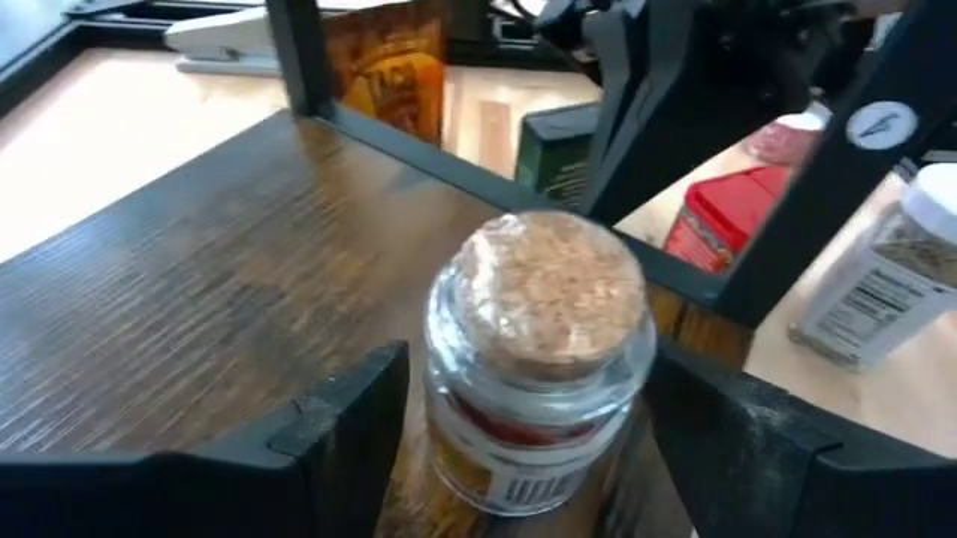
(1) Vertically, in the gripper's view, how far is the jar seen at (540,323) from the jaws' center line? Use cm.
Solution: Up: 2.2 centimetres.
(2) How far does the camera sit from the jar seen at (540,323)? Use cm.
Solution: Roughly 7.6 centimetres.
